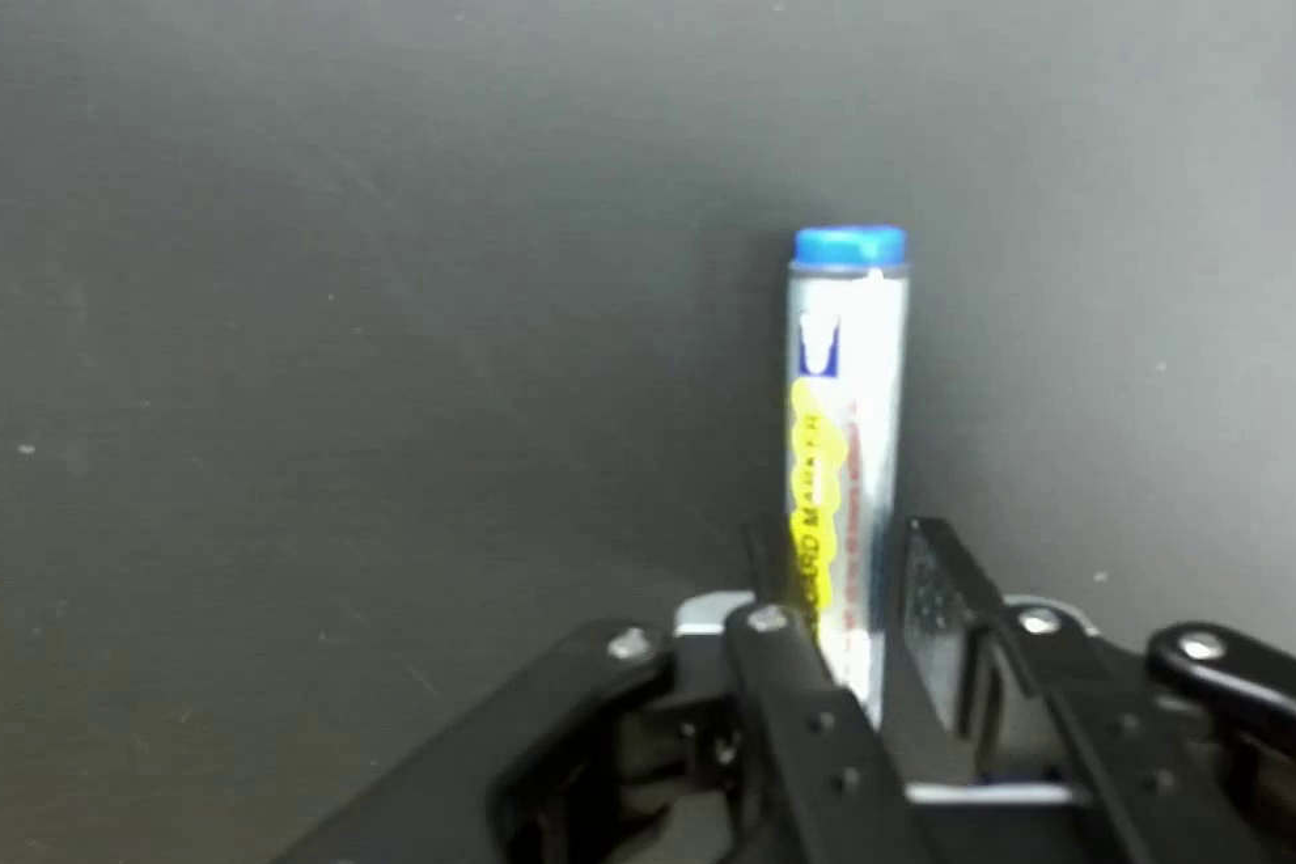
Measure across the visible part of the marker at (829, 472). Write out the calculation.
Physical size ≈ 1.8 cm
Opposite edges: (785, 471), (895, 474)
Size in pixels = √((895 − 785)² + (474 − 471)²) = 110 px
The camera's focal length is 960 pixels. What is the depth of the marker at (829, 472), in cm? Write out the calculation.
Distance = focal length × physical size / size in pixels = 960 × 1.8 / 110 = 15.7 cm
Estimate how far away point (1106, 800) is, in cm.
8.7
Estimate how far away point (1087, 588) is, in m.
0.184
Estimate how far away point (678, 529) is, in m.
0.185
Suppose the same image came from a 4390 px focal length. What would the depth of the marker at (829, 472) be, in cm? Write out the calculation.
Distance = focal length × physical size / size in pixels = 4390 × 1.8 / 110 = 71.8 cm
